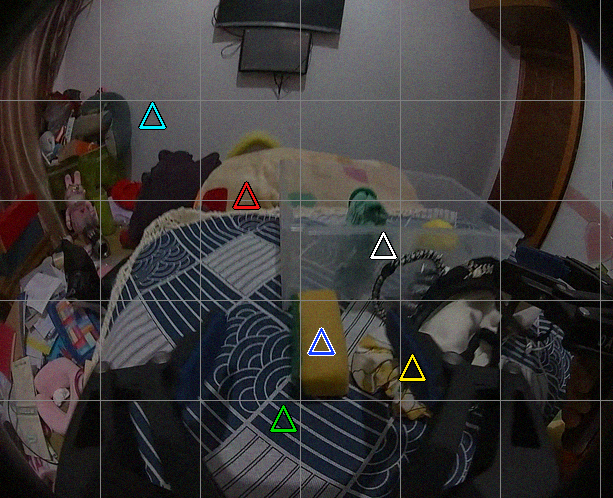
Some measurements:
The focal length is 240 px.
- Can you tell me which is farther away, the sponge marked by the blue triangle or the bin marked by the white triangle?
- The bin sits farther back.
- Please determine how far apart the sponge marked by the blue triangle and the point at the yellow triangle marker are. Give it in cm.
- I get 6 centimetres.
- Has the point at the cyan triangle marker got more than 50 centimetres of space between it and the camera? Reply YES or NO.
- YES
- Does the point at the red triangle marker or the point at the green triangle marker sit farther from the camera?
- It's the point at the red triangle marker.
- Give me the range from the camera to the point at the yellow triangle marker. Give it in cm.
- Looks like 7 centimetres.
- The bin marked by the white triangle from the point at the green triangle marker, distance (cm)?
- Roughly 13 centimetres in a straight line.
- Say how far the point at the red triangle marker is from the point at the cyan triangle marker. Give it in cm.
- That's roughly 122 centimetres.
